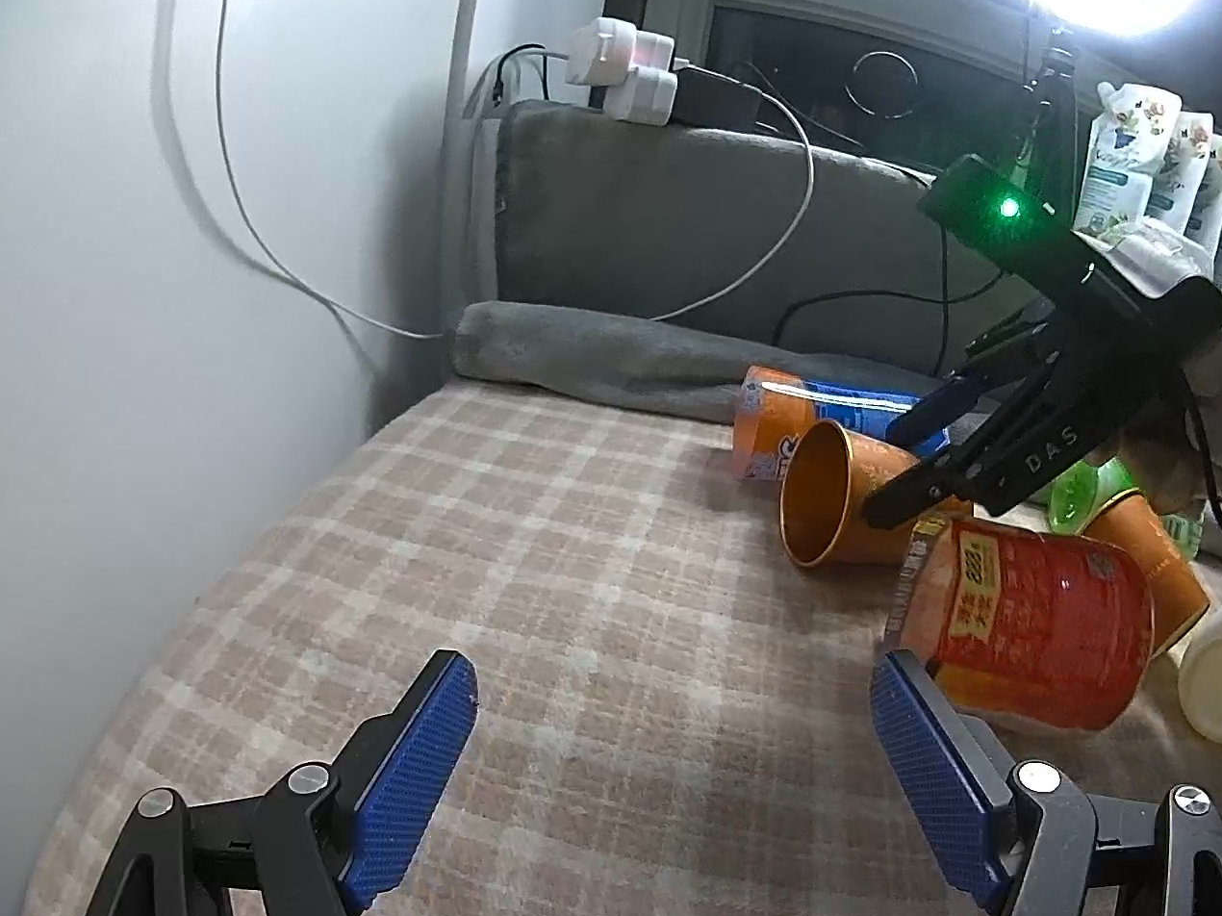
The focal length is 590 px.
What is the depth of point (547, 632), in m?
0.227
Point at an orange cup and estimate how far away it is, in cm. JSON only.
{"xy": [810, 538], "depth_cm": 29.4}
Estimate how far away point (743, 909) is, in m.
0.143
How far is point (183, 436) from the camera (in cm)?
22.5
